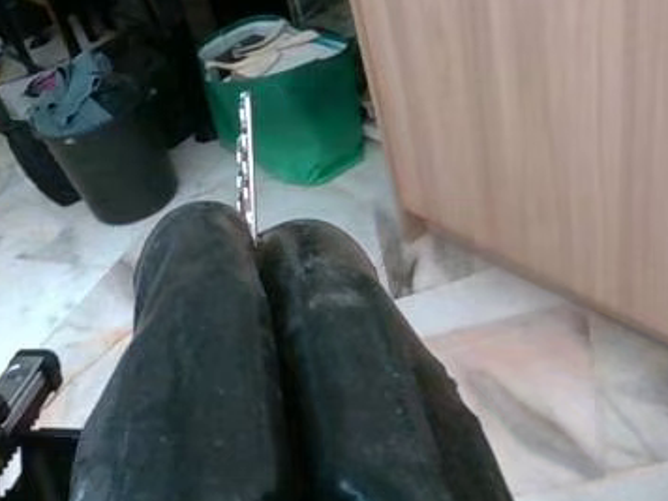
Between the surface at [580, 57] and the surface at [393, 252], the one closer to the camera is the surface at [580, 57].
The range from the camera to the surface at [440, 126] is 1154 mm.
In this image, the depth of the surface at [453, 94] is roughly 1089 mm.
